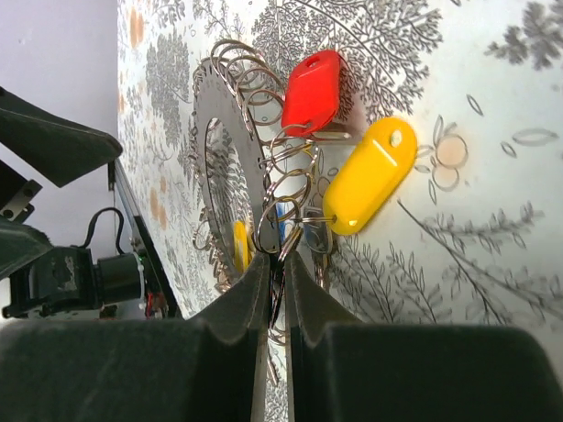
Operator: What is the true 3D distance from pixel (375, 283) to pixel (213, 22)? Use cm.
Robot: About 20.4 centimetres apart.
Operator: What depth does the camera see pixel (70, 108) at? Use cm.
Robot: Maybe 61.8 centimetres.
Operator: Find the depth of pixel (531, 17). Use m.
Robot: About 0.086 metres from the camera.
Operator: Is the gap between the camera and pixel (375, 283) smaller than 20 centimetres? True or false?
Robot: True
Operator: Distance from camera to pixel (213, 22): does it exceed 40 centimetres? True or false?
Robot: False
